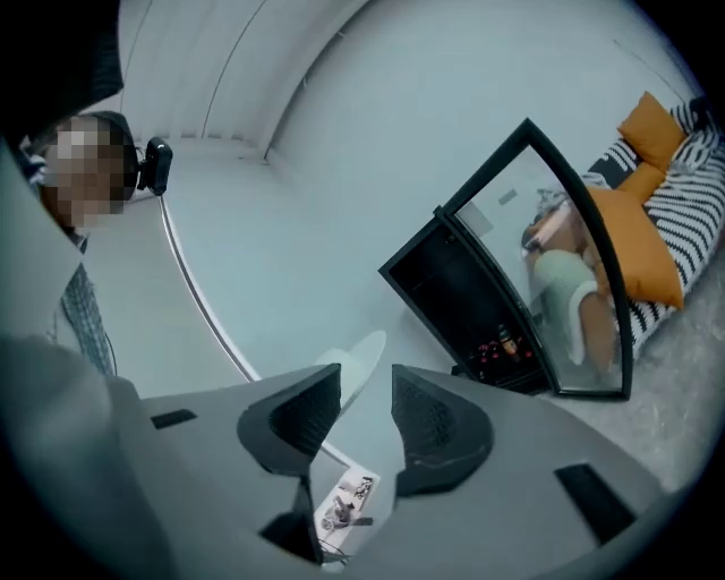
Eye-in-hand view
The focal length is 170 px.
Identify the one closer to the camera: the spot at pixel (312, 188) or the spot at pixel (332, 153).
spot at pixel (332, 153)
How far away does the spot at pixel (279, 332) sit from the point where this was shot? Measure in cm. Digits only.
65.5
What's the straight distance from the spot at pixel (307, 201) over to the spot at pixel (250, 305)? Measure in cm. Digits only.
105.2
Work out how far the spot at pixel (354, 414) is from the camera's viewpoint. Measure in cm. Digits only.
60.8
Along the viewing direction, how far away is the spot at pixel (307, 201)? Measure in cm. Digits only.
133.4
